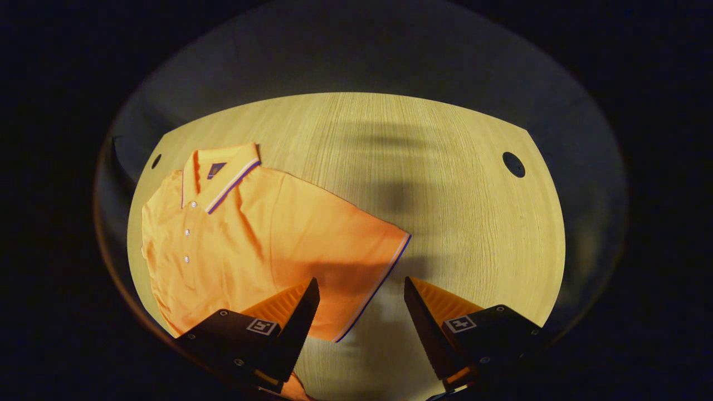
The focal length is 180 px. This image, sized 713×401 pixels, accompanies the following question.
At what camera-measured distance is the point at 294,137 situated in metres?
0.206

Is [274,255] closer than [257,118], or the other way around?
[274,255]

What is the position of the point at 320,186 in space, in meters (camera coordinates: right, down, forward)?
(-0.038, -0.022, 0.178)

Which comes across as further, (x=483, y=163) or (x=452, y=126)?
(x=452, y=126)

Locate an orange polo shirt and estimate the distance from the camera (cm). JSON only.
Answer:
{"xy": [234, 245], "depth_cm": 14.6}

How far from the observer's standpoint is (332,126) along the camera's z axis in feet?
0.692

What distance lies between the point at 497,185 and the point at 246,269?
0.307 m

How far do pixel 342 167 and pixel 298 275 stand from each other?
131 millimetres

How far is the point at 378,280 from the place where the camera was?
14.6cm

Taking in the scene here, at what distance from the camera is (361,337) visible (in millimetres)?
125

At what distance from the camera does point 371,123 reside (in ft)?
0.692

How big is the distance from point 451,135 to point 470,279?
207 mm

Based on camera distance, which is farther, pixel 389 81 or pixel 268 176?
pixel 389 81

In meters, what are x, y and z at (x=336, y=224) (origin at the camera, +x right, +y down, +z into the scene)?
(-0.020, 0.020, 0.165)

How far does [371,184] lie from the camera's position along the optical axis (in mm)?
178

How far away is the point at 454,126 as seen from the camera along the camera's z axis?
212 millimetres

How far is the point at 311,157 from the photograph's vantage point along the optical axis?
19.3 cm

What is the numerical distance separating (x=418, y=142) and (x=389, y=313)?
0.216 metres
